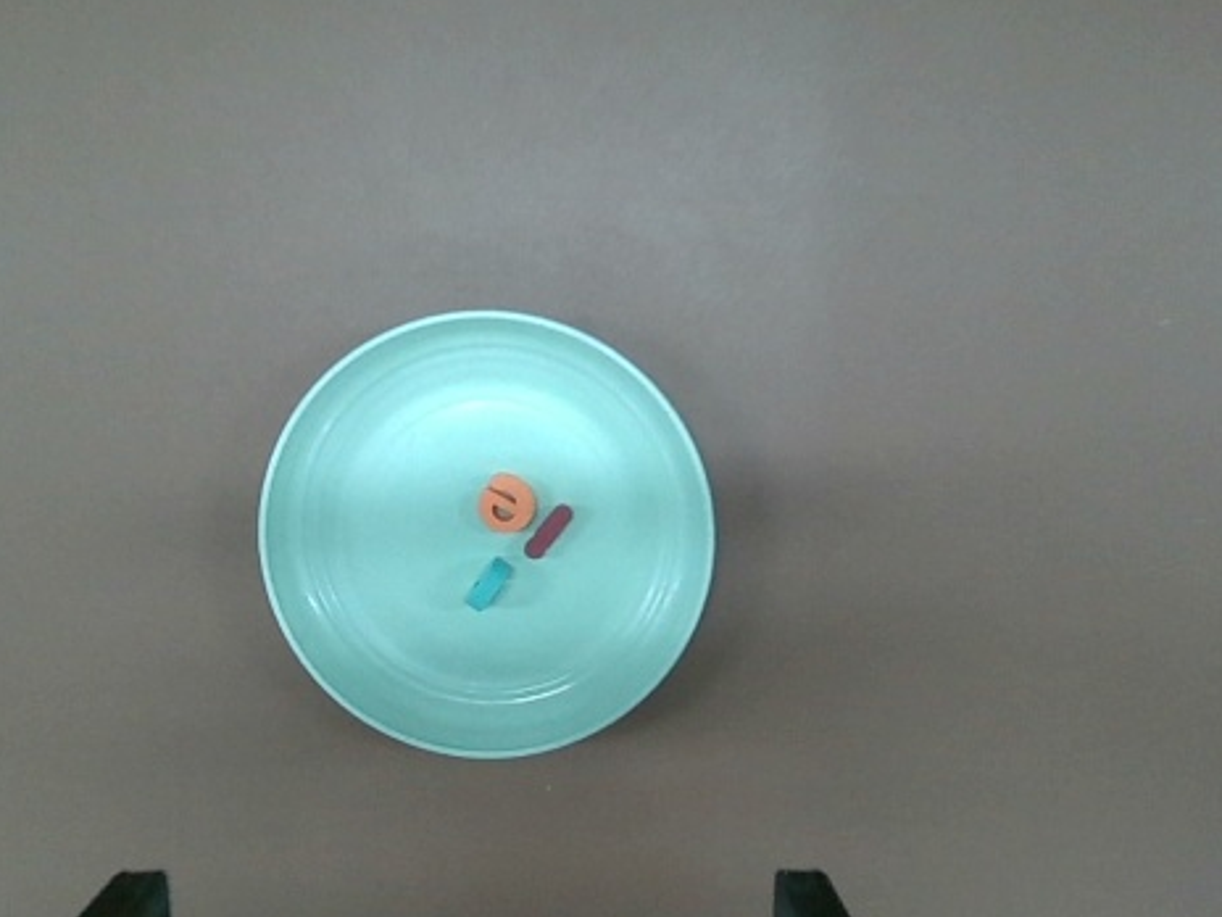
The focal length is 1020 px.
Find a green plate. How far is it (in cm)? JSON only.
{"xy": [377, 546], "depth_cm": 46.6}
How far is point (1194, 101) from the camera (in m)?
0.430
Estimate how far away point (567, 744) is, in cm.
45.6
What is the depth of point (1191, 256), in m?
0.440
